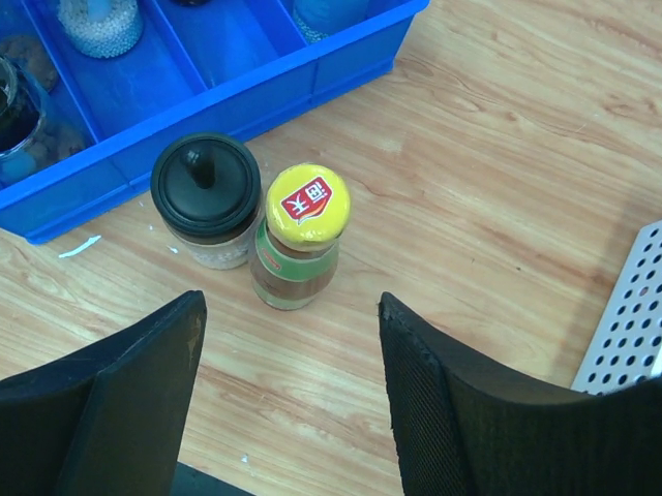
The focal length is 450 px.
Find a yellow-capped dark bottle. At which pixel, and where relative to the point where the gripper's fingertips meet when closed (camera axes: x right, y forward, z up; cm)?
(305, 222), offset (0.5, 1.5, 2.8)

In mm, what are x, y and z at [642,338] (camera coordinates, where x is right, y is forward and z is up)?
(215, 319, -63)

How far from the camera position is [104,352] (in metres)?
0.091

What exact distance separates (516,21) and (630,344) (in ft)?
1.008

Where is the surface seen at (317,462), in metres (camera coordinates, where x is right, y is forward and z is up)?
(-0.011, 0.324, -0.157)

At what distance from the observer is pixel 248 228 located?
26.6 cm

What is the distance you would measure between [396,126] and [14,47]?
32.3cm

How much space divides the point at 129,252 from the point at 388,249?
0.205 m

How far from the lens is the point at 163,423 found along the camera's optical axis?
107 mm

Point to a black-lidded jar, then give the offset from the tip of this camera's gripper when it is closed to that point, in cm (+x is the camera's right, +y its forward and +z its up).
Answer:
(207, 196), offset (-5.4, 9.4, 4.7)

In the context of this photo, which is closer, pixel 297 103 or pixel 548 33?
pixel 297 103

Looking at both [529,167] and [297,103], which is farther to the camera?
[529,167]

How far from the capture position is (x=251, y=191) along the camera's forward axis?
0.250 metres

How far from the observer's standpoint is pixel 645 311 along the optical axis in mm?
329

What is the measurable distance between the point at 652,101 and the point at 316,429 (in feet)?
1.404

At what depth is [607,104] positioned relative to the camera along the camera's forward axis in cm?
42.5

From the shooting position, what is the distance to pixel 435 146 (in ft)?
1.287

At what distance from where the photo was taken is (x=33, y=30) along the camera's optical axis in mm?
345

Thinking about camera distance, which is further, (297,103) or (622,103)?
(622,103)
